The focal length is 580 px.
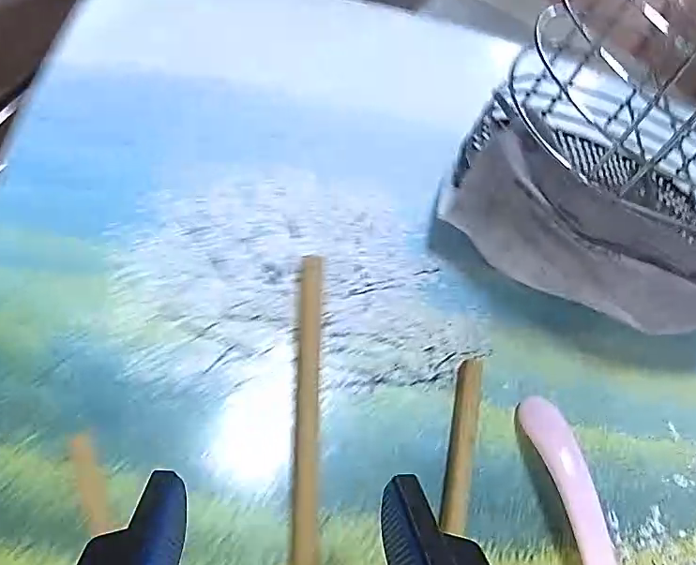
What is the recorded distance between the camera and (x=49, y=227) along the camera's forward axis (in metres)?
0.181

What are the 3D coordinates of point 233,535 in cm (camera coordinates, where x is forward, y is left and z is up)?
(15.1, 3.2, -7.2)

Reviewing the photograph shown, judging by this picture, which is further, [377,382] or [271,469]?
[377,382]

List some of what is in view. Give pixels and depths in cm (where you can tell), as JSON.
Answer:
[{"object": "worktop", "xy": [176, 119], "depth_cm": 21.6}, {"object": "pink spoon", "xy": [575, 523], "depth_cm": 17.3}, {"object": "wire utensil rack", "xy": [646, 165]}]

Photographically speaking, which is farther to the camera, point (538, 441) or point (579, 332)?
point (579, 332)

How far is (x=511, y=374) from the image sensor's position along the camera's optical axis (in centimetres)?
19.8

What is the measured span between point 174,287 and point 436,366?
0.298ft

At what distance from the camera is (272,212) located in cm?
20.6

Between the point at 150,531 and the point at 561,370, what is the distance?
0.530 ft

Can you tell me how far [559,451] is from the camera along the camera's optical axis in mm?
183

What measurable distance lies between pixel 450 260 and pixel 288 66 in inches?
4.43

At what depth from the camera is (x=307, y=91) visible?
9.44 inches

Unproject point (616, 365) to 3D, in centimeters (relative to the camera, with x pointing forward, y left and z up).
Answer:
(21.2, -10.8, -3.1)

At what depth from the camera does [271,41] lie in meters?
0.251

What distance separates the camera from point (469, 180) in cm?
21.3

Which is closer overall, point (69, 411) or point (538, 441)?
point (69, 411)

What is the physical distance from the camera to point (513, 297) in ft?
0.703

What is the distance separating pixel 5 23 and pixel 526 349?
27.0cm
